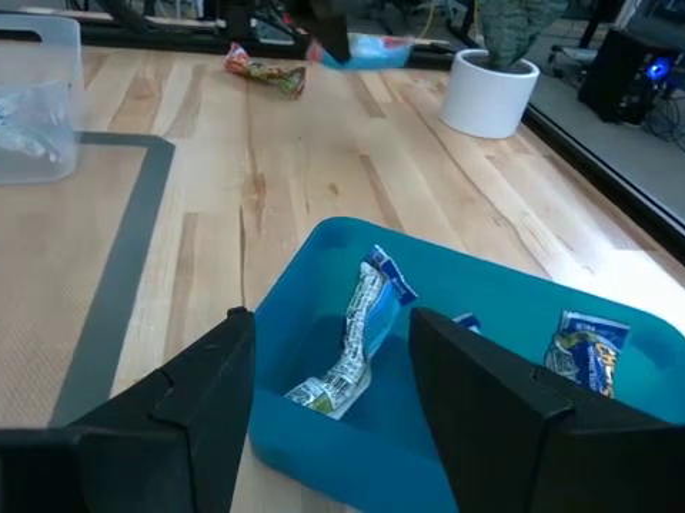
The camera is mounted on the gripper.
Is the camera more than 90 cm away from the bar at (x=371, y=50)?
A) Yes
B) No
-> B
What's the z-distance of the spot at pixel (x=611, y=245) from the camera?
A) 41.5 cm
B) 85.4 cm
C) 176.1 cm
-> A
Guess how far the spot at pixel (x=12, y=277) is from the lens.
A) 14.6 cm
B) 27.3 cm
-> B
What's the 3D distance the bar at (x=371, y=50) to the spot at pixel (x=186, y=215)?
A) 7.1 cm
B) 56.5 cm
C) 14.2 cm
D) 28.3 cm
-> D
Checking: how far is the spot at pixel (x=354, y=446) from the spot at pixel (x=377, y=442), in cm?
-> 1.2 cm
